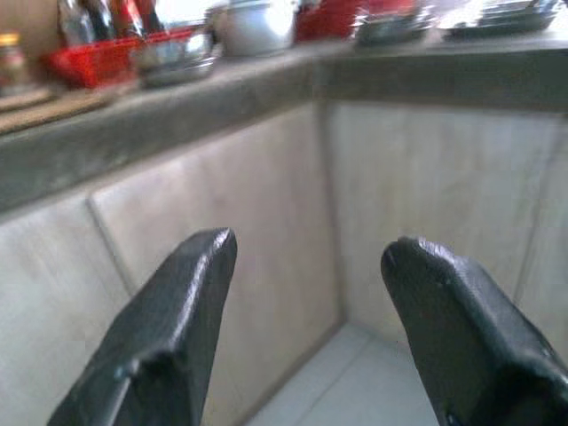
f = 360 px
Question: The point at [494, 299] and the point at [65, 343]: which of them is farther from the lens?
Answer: The point at [65, 343].

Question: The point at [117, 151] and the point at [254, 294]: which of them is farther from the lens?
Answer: The point at [254, 294].

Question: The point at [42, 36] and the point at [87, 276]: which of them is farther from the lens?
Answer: The point at [42, 36].

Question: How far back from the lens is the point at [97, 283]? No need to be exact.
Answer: 49 centimeters.

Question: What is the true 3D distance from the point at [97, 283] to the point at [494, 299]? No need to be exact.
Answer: 53 centimeters.

